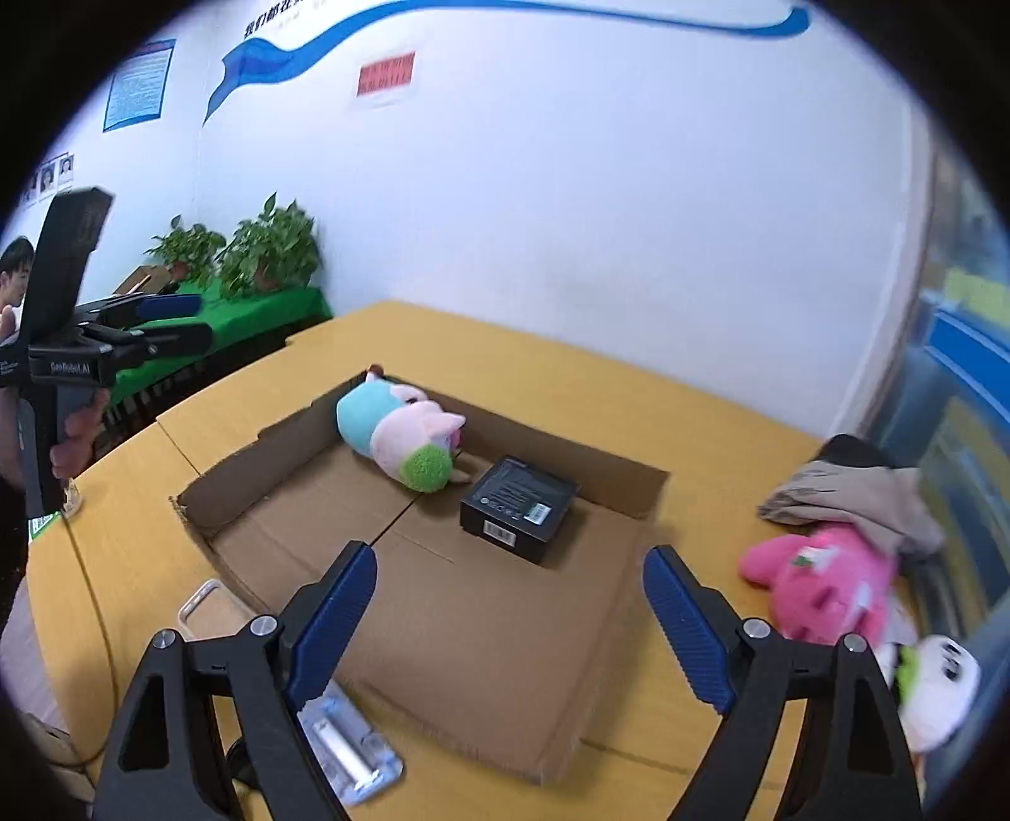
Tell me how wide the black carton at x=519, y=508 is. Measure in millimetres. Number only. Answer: 109
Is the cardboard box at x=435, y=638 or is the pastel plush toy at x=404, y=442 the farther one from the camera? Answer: pastel plush toy
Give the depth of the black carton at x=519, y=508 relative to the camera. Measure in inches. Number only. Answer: 16
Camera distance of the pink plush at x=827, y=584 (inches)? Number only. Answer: 11
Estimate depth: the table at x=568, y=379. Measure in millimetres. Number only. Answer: 802
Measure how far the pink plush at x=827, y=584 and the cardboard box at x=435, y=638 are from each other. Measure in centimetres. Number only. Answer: 41
